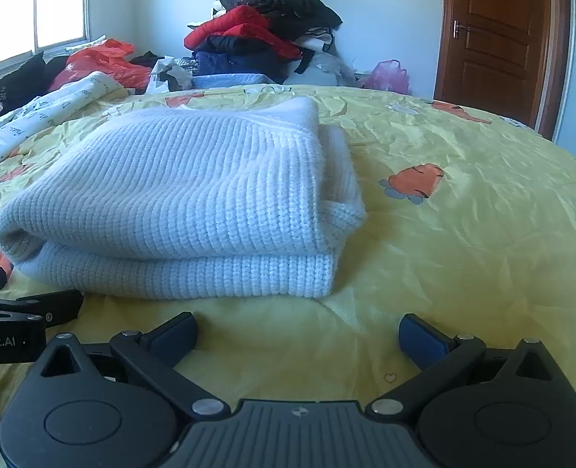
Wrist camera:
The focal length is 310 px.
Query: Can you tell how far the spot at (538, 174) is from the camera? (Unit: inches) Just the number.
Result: 11
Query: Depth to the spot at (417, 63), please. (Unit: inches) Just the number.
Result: 71
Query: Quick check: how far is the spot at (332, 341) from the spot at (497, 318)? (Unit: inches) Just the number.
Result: 4
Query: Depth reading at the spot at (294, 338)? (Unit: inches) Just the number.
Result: 5
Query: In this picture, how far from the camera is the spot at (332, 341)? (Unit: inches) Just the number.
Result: 5
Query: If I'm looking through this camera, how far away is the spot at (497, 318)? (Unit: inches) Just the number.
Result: 5
